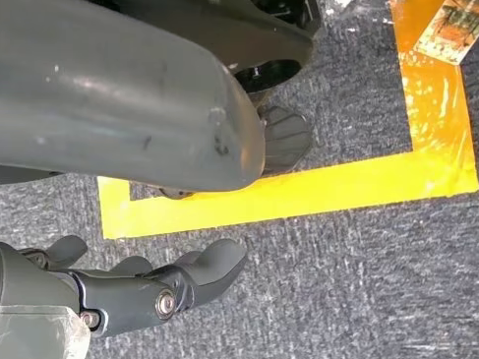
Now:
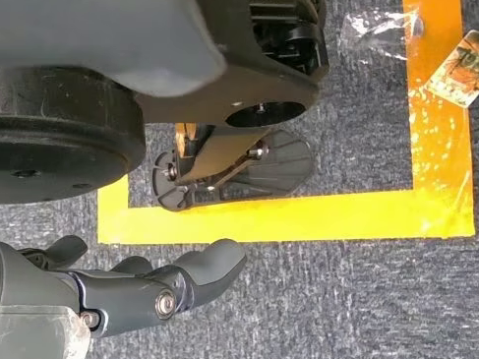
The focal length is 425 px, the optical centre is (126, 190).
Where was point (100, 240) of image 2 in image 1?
[106, 236]
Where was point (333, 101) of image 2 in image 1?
[325, 73]
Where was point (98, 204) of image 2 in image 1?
[100, 199]
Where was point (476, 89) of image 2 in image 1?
[466, 45]
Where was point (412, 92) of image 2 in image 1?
[402, 55]
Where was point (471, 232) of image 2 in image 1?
[476, 187]
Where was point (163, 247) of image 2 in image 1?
[170, 236]
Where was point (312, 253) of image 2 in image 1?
[319, 225]
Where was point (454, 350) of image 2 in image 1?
[471, 307]
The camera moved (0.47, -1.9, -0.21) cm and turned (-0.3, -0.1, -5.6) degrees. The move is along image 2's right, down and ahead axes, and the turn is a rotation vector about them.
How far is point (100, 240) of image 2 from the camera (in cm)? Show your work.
In image 1: (106, 236)
Lens distortion: small
Without the rotation = (106, 236) rotated by (0.3, 0.1, 5.6) degrees = (102, 232)
Shift in y = 232 − 240 = -8 px, too small to triangulate
Depth ≈ 90.4 cm
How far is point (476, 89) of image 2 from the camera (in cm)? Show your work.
In image 1: (466, 45)
Lens distortion: too large to triangulate
Depth ≈ 61.4 cm
